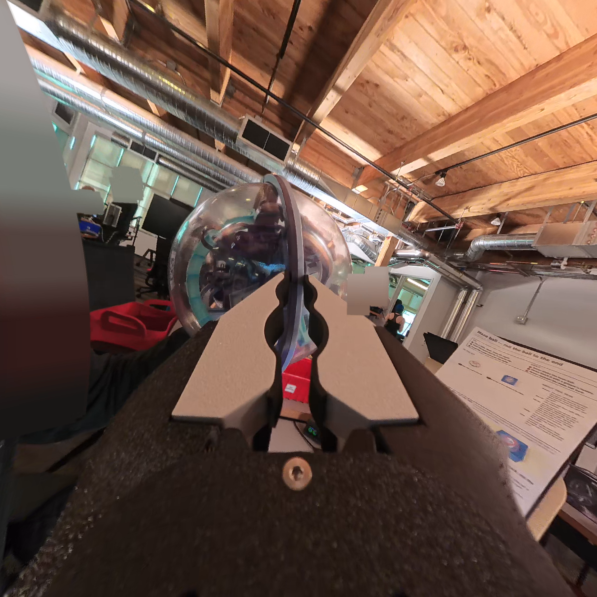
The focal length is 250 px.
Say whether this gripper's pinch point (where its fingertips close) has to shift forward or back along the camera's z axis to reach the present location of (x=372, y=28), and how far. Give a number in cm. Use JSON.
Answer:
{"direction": "forward", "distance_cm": 166.3}

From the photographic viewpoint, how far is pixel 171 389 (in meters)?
0.07

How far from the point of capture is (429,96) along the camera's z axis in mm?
2559

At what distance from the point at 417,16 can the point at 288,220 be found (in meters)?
2.96

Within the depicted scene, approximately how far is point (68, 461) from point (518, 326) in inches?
221.28

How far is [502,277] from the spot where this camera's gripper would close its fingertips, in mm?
6014

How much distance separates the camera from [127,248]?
133.8 centimetres

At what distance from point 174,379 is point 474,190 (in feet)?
15.44

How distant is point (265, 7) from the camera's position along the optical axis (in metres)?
2.37

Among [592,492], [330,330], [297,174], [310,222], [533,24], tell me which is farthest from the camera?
[297,174]

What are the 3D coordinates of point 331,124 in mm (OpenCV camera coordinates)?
(469, -2492, 3582)

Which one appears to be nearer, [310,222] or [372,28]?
[310,222]

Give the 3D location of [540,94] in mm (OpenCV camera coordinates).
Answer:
(1791, -1511, 1851)

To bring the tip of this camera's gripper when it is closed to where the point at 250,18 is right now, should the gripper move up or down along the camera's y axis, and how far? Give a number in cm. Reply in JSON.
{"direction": "up", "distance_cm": 281.5}

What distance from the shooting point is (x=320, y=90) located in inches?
121.13

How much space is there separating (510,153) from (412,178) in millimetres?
1372

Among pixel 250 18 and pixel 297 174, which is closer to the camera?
pixel 250 18

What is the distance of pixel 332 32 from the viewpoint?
2319mm

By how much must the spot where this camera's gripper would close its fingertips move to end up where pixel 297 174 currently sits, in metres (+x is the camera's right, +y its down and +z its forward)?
(-0.012, -1.813, 3.550)

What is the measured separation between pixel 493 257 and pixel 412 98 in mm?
3079

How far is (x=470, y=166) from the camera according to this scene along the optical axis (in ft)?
10.73

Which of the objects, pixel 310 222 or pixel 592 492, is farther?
pixel 592 492

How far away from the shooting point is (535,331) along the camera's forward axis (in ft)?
13.05

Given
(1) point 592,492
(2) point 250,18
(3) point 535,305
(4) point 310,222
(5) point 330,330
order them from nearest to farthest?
(5) point 330,330
(4) point 310,222
(1) point 592,492
(2) point 250,18
(3) point 535,305

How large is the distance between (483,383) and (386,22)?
237.6 cm

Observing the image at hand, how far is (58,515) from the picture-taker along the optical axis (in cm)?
37.6

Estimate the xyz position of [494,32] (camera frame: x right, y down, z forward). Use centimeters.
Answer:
(145.4, -197.3, 186.0)
